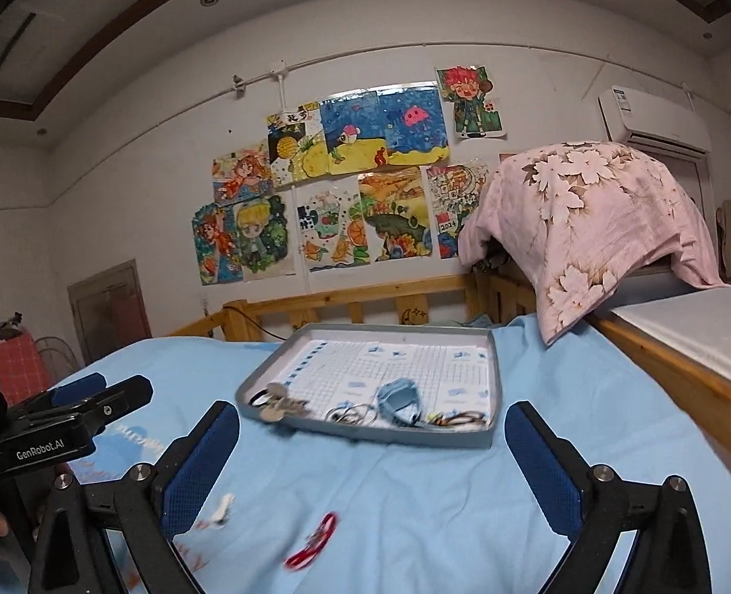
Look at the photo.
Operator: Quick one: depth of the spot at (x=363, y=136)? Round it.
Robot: Approximately 120 centimetres.
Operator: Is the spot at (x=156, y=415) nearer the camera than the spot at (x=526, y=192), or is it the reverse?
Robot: The spot at (x=156, y=415).
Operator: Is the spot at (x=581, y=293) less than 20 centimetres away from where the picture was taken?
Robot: no
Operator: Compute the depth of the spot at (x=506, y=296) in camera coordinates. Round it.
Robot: The depth is 98 centimetres.
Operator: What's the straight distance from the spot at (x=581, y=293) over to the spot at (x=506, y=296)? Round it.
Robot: Best guess: 59 centimetres.
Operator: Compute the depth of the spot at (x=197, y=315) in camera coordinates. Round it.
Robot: 144 centimetres or so.
